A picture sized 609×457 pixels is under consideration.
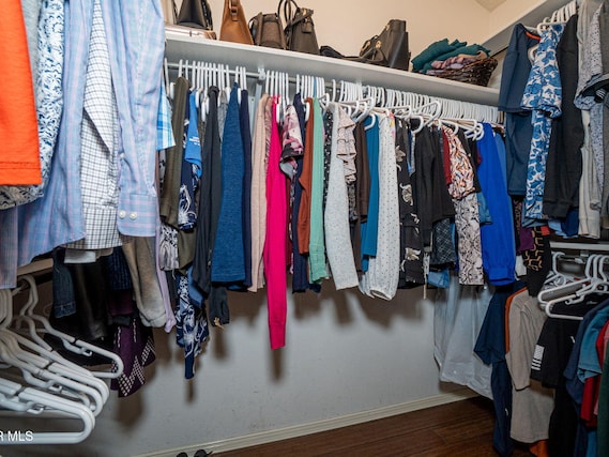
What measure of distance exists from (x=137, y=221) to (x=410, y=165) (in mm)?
1044

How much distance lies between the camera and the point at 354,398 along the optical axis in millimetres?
1753

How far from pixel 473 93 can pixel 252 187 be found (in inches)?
49.2

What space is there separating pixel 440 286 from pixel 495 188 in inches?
19.7

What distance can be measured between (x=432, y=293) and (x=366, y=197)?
1.11 metres

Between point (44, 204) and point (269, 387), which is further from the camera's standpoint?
point (269, 387)

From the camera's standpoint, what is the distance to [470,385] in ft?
5.64

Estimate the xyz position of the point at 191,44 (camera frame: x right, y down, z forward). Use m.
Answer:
(-0.40, -0.65, 1.05)

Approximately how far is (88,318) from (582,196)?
5.51 ft

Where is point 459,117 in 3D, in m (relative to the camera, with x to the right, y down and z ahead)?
(0.78, -0.56, 1.51)

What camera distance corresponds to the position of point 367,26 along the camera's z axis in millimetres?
1675

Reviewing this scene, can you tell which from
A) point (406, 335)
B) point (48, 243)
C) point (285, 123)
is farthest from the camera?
point (406, 335)

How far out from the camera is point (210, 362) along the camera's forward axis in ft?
4.88

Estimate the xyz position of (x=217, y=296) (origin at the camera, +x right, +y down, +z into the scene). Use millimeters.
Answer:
(-284, 223, 973)

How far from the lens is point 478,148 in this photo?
1.38 metres

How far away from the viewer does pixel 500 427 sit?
1.52m

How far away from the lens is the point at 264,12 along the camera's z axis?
1.48 meters

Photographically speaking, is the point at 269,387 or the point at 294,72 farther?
the point at 269,387

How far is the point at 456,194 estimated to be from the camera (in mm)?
1258

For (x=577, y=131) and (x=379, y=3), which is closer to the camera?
(x=577, y=131)

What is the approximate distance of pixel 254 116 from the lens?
1.10 meters

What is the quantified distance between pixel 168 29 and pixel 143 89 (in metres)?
0.66

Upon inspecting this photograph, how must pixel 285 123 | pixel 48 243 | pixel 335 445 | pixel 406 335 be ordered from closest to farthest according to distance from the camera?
1. pixel 48 243
2. pixel 285 123
3. pixel 335 445
4. pixel 406 335
